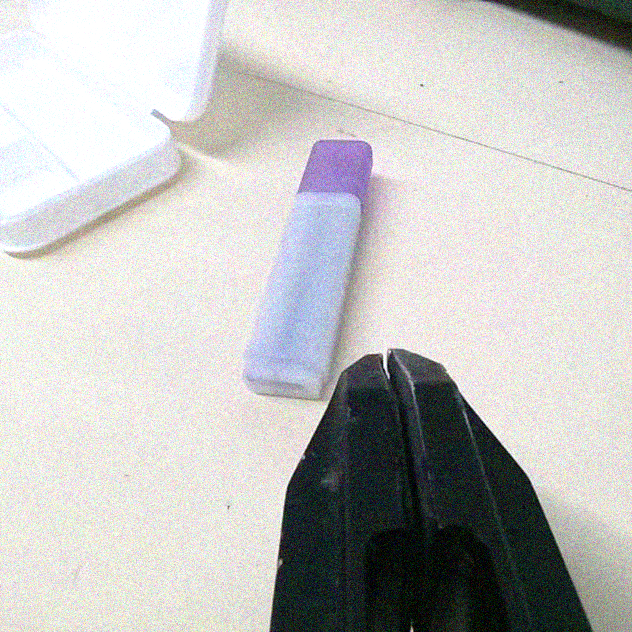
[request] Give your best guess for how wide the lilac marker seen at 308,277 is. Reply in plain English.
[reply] The real width of the lilac marker seen at 308,277 is roughly 2.6 cm.
